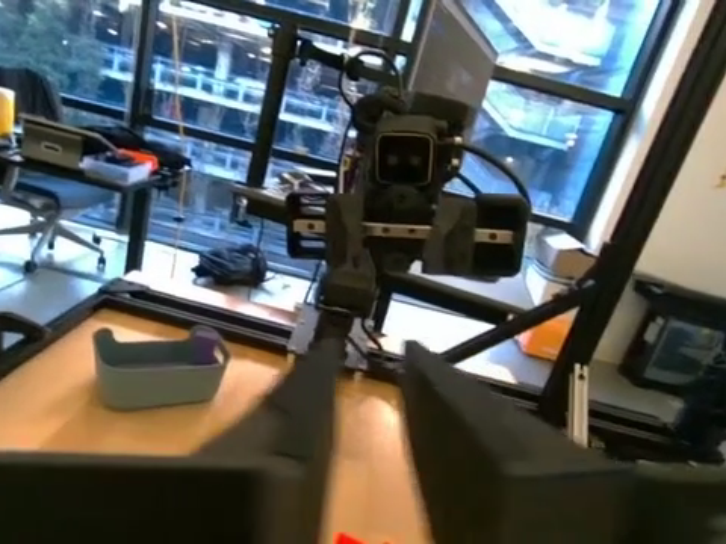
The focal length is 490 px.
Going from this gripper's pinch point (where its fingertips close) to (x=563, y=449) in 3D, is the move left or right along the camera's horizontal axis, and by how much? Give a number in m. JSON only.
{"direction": "right", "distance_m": 0.023}

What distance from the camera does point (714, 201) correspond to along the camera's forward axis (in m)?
2.945

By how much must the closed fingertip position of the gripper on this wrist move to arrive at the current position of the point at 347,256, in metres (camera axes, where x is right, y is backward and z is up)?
(-0.015, -0.296, 0.033)

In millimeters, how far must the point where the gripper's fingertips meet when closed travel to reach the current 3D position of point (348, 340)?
672

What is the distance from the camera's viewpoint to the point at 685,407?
32.21 inches

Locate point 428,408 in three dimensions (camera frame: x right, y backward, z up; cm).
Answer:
(1.1, -8.5, -2.4)

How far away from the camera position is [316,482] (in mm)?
72

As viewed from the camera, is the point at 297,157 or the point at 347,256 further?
the point at 297,157

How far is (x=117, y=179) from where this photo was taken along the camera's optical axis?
185.1 centimetres

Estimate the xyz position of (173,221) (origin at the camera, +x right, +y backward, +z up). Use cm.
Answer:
(-135.4, -339.1, 36.1)

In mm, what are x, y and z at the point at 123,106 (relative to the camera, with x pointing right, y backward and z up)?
(-1669, -3279, 1154)

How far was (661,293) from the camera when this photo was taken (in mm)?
3209

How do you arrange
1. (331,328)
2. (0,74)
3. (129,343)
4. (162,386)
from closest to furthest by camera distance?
(162,386), (129,343), (331,328), (0,74)

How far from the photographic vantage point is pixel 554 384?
30.68 inches

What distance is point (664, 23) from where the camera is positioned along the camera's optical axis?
3.171m

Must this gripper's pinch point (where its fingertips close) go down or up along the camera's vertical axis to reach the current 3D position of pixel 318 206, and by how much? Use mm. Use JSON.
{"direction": "up", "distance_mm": 78}

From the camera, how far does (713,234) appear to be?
118.68 inches

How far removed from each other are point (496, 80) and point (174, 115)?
2199 millimetres

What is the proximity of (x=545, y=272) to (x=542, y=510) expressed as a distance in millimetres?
3464

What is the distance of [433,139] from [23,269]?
2957 mm

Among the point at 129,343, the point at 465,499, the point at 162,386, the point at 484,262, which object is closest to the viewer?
the point at 465,499

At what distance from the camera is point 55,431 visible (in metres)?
0.477

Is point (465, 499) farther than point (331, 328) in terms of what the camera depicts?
No

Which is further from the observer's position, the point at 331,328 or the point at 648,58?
the point at 648,58

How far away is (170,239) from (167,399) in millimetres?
3104

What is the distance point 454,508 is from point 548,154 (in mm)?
3706

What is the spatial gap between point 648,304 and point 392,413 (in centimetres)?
326.5
